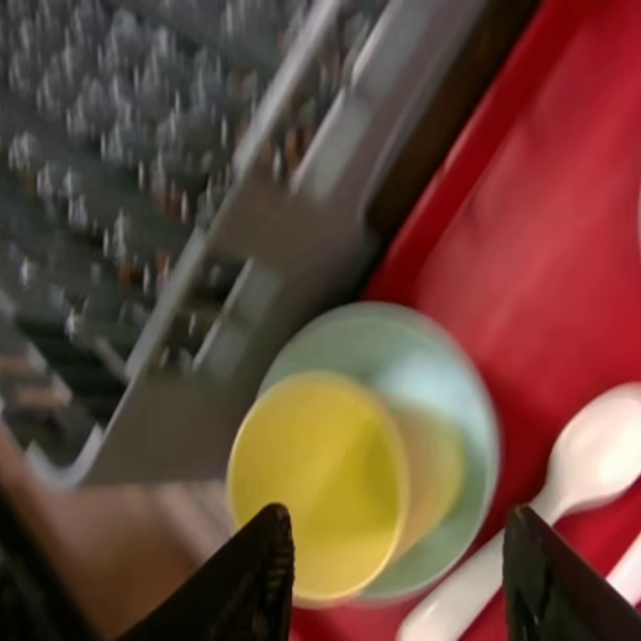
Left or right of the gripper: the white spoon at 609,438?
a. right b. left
a

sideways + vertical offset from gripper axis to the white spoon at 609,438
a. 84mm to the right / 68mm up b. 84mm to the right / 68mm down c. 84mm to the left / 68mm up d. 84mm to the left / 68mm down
b

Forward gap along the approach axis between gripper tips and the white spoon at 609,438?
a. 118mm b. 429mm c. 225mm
a

